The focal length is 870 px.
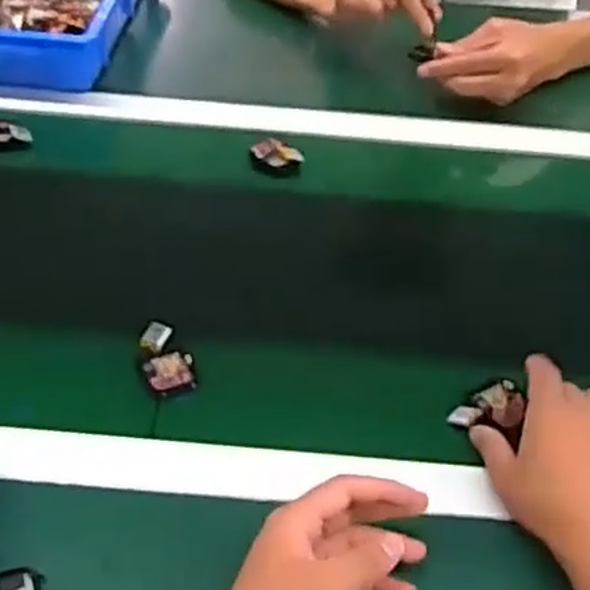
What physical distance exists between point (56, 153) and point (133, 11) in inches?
11.19

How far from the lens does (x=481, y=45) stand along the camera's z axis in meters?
0.882

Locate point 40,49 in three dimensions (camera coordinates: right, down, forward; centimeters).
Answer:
(-24.6, -23.4, 87.5)

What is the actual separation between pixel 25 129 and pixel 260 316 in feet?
0.936

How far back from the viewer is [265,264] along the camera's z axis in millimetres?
895

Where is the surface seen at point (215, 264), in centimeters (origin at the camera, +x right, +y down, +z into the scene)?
(-7.8, -2.8, 86.3)

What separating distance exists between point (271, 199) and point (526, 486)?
442 mm

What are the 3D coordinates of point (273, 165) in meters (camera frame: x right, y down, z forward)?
(-0.019, -0.117, 0.821)

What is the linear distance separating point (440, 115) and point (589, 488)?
0.581 metres

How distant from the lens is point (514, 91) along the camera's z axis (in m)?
0.860

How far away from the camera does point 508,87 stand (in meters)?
0.852

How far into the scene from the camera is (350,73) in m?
0.972

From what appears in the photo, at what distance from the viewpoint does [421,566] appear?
49.7cm

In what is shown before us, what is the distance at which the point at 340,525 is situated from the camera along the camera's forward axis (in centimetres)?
49.3

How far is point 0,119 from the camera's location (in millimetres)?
832

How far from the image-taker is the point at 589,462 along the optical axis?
517mm
